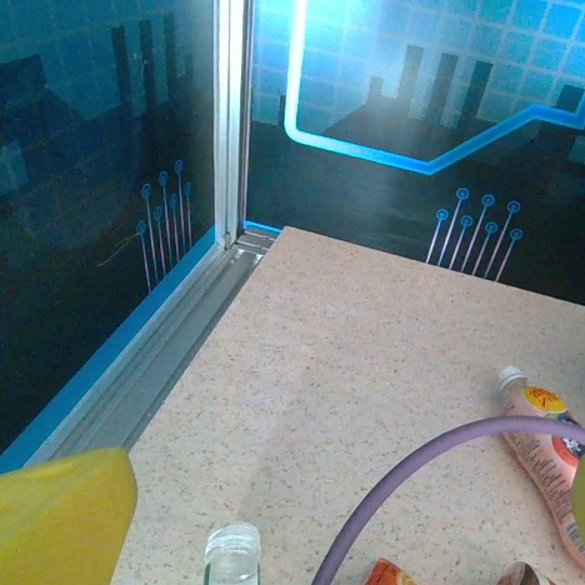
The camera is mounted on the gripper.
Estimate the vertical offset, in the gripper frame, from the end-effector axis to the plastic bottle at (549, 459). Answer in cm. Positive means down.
26.6
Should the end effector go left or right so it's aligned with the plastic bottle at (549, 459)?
right
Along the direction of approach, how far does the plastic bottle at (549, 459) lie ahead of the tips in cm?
27.1
